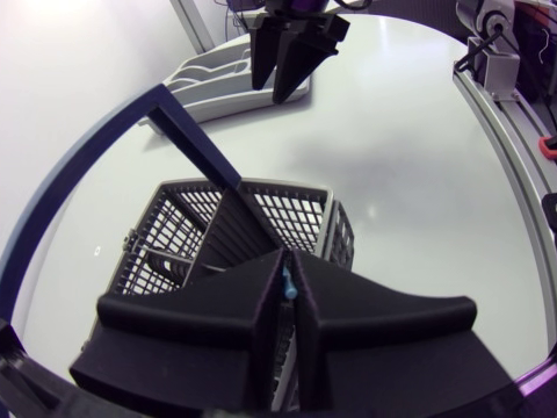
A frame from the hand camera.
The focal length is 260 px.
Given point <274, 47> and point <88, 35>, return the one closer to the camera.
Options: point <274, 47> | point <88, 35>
point <274, 47>
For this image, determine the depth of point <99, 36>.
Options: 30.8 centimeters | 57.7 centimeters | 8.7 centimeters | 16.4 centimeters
57.7 centimeters
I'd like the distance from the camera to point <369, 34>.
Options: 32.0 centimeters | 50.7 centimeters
50.7 centimeters
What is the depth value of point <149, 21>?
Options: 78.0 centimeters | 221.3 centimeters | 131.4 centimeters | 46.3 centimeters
78.0 centimeters
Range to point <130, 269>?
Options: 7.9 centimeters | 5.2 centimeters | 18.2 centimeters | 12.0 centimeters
18.2 centimeters
